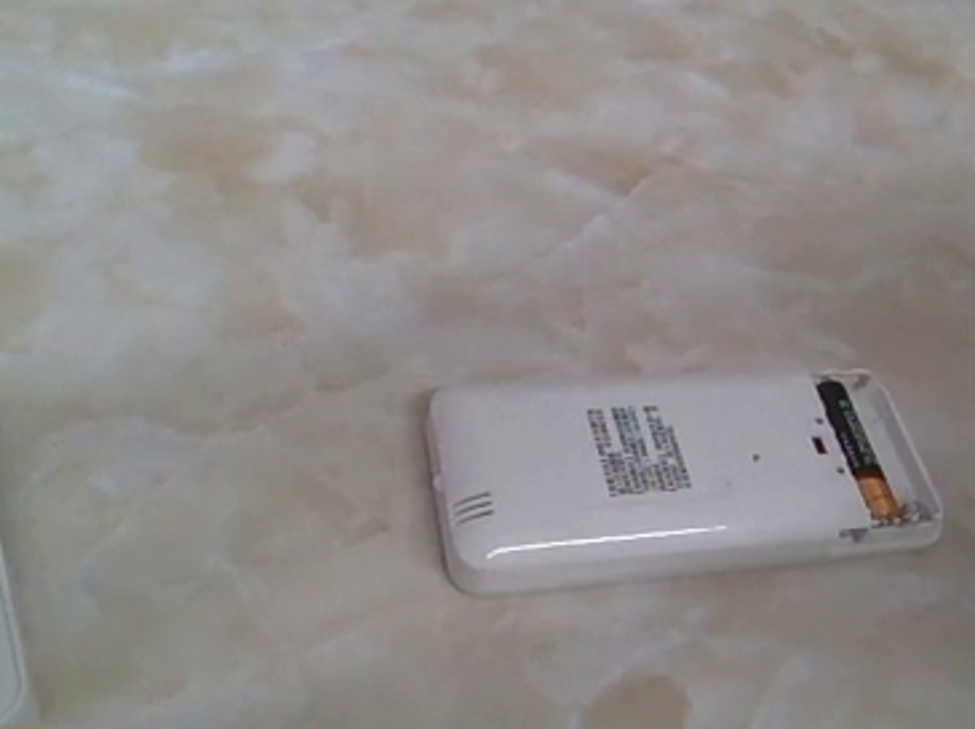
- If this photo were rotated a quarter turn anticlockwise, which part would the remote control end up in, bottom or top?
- top
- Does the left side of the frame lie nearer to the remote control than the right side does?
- no
